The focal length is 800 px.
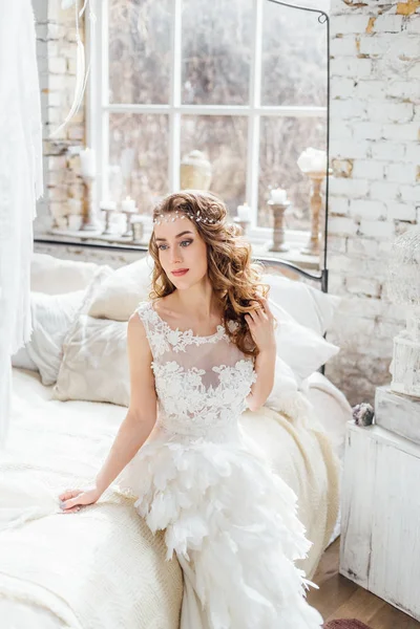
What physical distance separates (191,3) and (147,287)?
1.73 m

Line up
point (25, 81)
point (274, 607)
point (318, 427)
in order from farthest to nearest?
point (318, 427) > point (274, 607) > point (25, 81)

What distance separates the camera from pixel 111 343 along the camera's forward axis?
2912mm

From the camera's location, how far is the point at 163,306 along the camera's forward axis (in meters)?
2.15

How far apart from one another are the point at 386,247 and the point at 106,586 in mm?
1852

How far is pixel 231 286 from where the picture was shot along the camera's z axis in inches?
83.4

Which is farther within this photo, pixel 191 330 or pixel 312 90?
pixel 312 90

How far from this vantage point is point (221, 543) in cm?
186

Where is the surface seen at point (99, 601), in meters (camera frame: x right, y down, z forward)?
(-0.23, 0.60, 1.67)

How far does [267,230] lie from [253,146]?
1.29ft

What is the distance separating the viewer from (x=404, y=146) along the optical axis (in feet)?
9.76

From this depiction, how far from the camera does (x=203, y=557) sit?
1863 millimetres

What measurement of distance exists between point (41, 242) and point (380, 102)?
1.95 m

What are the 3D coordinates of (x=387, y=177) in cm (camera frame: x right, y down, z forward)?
(67, -52, 304)

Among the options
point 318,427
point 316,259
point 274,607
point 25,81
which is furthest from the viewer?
point 316,259

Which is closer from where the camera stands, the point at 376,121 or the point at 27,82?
the point at 27,82

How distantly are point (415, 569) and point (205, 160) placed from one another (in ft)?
7.12

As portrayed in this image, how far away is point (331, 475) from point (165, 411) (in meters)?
0.93

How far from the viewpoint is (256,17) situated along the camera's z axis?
3.59 metres

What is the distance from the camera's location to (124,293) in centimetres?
300

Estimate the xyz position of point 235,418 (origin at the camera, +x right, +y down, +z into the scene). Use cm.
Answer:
(7, 28, 214)

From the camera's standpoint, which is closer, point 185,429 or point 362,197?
point 185,429

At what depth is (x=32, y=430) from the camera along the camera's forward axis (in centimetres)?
258
